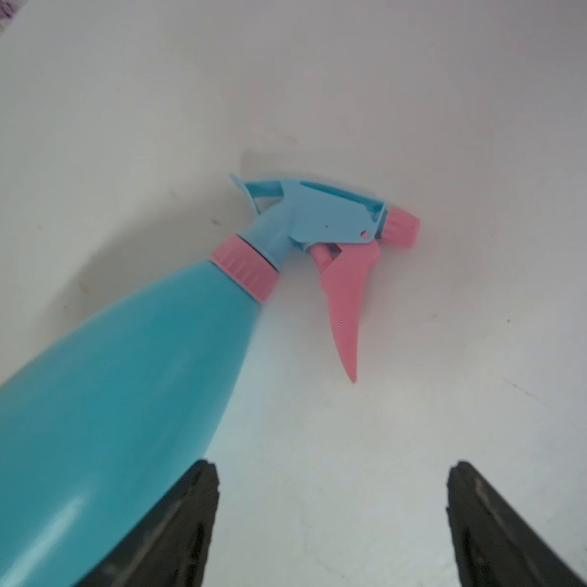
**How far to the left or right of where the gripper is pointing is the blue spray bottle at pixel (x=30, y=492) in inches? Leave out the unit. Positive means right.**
-3.4

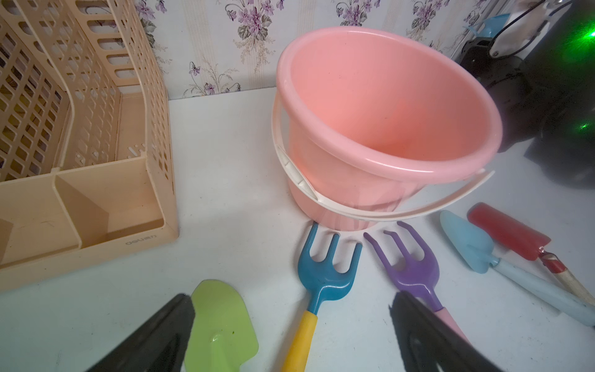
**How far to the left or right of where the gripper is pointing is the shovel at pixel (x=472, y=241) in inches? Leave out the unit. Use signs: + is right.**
+10.7

